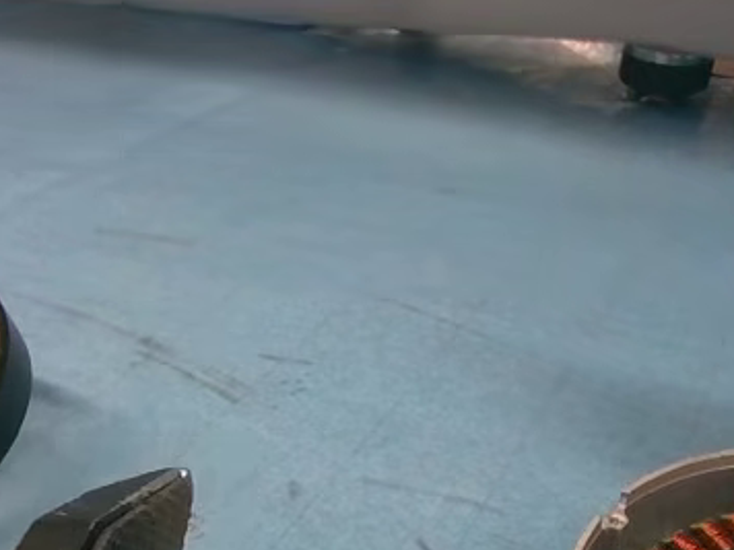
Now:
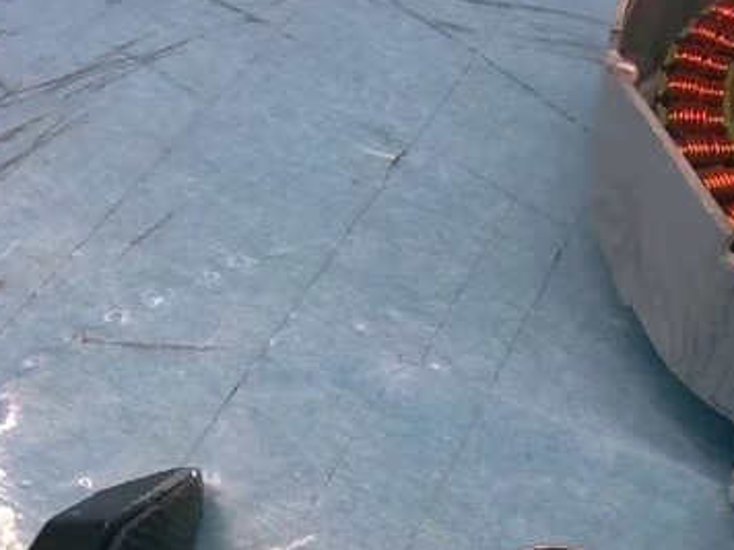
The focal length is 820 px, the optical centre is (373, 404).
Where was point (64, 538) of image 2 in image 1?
on the gripper
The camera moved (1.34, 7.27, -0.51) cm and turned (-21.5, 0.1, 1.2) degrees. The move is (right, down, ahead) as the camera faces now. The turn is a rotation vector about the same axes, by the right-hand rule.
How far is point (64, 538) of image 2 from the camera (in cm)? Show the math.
In image 1: it moves with the camera, so can't triangulate
Depth: about 7.4 cm
